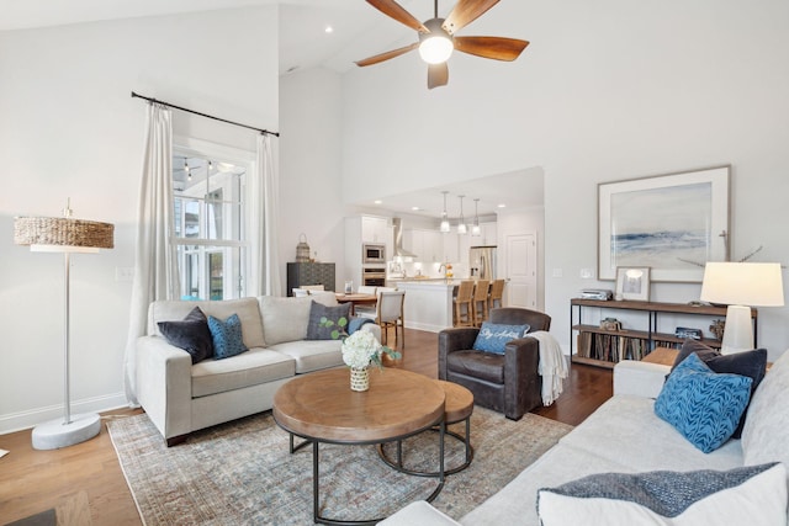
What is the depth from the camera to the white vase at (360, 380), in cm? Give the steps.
Edge pixels: (360, 368), (359, 392)
Real span across the view ≈ 14.5 cm
Span in pixels = √((360 - 359)² + (392 - 368)²) = 24 px
Focal length ≈ 370 px
Distance = focal length · real span / span in pixels = 370 · 14.5 / 24 = 223.5 cm
